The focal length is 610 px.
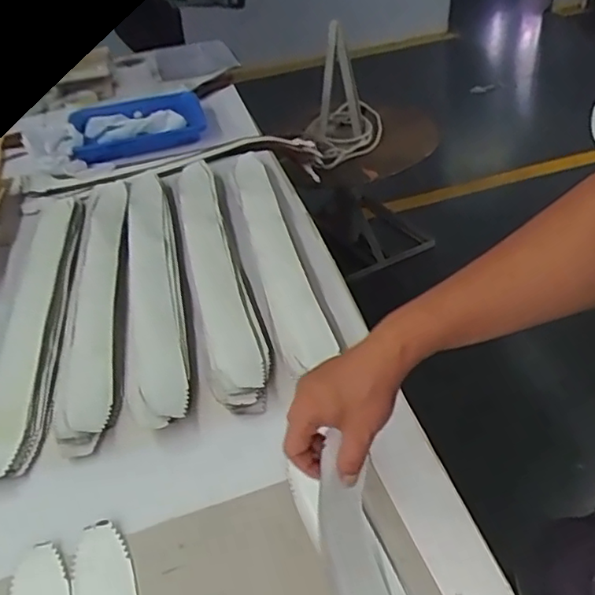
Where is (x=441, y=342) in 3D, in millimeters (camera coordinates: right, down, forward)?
(108, 34, 462)

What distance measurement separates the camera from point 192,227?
89.2 centimetres

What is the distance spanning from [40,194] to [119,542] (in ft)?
2.324

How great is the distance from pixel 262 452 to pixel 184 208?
1.393 feet

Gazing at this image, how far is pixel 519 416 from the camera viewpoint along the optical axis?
52.2cm

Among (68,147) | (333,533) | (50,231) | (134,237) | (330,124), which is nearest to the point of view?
(333,533)

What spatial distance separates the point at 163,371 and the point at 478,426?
0.350 meters

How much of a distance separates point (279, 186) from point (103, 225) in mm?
294

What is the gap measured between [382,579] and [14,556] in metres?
0.329

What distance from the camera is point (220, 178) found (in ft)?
3.550

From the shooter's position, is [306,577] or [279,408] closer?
[306,577]

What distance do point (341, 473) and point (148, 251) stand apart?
0.497 metres

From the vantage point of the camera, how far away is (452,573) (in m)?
0.507

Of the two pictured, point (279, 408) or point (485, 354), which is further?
point (279, 408)

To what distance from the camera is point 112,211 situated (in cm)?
97.4

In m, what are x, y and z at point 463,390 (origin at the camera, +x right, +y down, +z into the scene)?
(0.144, 0.081, 0.530)

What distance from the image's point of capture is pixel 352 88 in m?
1.843

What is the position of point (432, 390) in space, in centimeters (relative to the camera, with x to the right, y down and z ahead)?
(11.8, 8.2, 53.5)

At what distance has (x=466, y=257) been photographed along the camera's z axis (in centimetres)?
214.2

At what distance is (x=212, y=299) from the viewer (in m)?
0.800

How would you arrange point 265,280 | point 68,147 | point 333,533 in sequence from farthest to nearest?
1. point 68,147
2. point 265,280
3. point 333,533

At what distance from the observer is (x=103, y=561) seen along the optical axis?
0.545 m

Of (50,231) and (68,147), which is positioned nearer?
(50,231)
